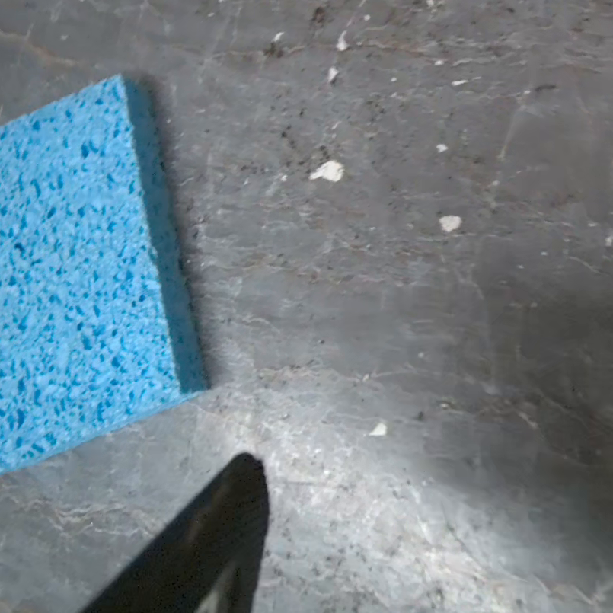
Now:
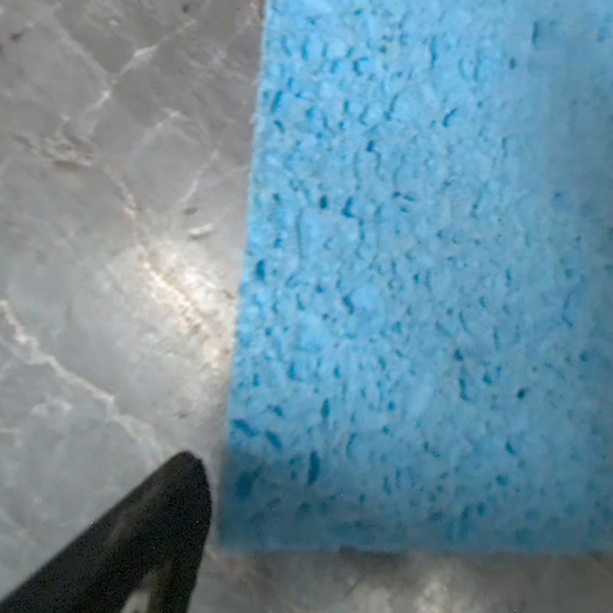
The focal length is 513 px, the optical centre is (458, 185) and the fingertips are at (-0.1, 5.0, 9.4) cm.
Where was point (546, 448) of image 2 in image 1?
[132, 355]
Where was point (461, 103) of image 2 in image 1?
[54, 203]
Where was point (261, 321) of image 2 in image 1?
out of view
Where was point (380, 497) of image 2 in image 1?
[54, 418]
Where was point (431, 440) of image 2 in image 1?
[74, 377]
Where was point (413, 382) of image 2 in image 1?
[59, 352]
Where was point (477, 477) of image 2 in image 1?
[100, 386]
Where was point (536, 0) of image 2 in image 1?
[79, 135]
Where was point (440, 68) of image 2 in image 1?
[41, 191]
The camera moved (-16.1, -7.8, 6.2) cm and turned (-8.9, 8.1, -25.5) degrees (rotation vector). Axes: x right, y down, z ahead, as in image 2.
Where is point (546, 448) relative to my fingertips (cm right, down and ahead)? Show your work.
Same point in image 1: (132, 355)
Lens distortion: small
With the camera's turn undone = (132, 355) rotated by (8.9, -8.1, 25.5) degrees = (-1, 101)
Shift in x = -1 − 546 = -547 px
Pixels from centre = -1 − 458 = -459 px
Depth = (focal length × move right − pixels from centre × move ahead) / shift = (513 × (-16.1) − (-459) × 6.2) / (-547) = (-8259.3 − (-2845.8)) / (-547) = -5413.5 / (-547) = 9.9 cm
Right of the camera ≈ 1.7 cm
Down from the camera ≈ 4.8 cm
From the fingertips = (right, down, depth) − fingertips = (1.7, 4.8, 9.9) − (-0.1, 5.0, 9.4) = (1.8, -0.2, 0.5) cm
If I closed now, would that point be between the fingertips? maybe
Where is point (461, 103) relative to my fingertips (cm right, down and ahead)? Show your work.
Same point in image 1: (54, 203)
Lens distortion: small
With the camera's turn undone = (54, 203) rotated by (8.9, -8.1, 25.5) degrees = (-38, -103)
Shift in x = -38 − 461 = -499 px
Pixels from centre = -38 − 458 = -496 px
Depth = (focal length × move right − pixels from centre × move ahead) / shift = (513 × (-16.1) − (-496) × 6.2) / (-499) = (-8259.3 − (-3075.2)) / (-499) = -5184.1 / (-499) = 10.4 cm
Right of the camera ≈ 0.0 cm
Down from the camera ≈ -1.5 cm
From the fingertips = (right, down, depth) − fingertips = (0.0, -1.5, 10.4) − (-0.1, 5.0, 9.4) = (0.1, -6.5, 1.0) cm
If I closed now, would that point be between the fingertips? no
